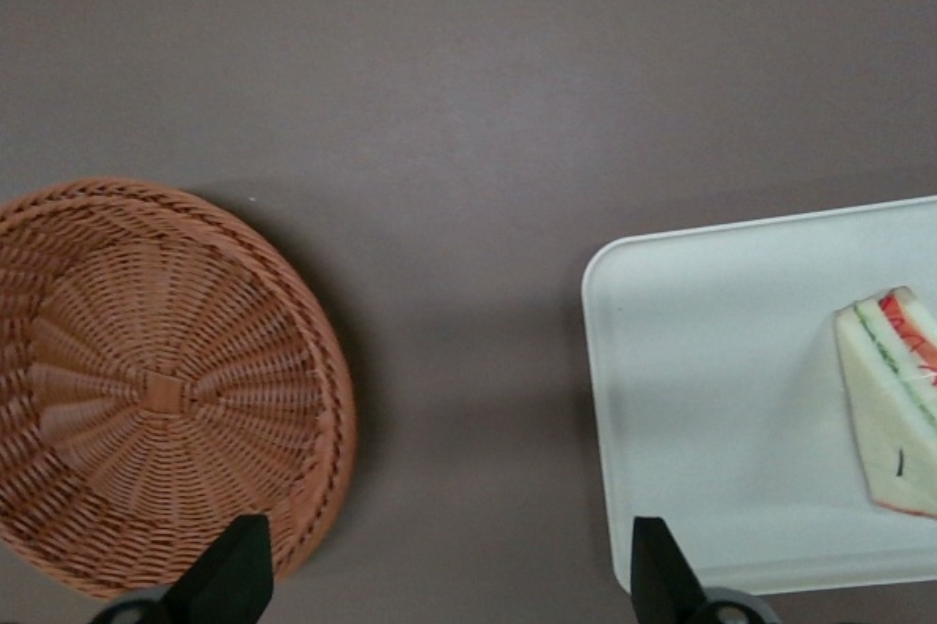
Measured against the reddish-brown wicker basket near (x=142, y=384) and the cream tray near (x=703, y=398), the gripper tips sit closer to the cream tray.
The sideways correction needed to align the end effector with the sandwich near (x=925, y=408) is ten inches right.
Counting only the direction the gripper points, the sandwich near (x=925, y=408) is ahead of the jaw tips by seven inches.
